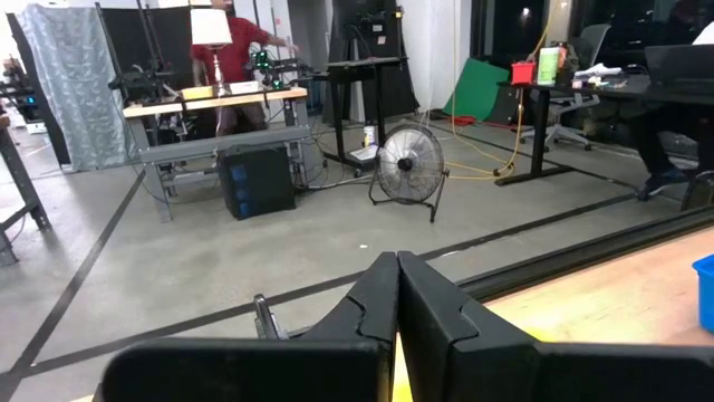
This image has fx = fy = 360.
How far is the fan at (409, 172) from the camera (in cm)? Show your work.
Physical size ≈ 51.2 cm
Edges: (400, 203), (423, 128)
Size in pixels = sqrt((423 - 400)^2 + (203 - 128)^2) = 78 px
Depth = focal length * physical size / size in pixels = 360 * 51.2 / 78 = 236.3 cm
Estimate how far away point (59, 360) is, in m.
1.459
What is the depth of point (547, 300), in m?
0.346
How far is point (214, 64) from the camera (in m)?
2.576
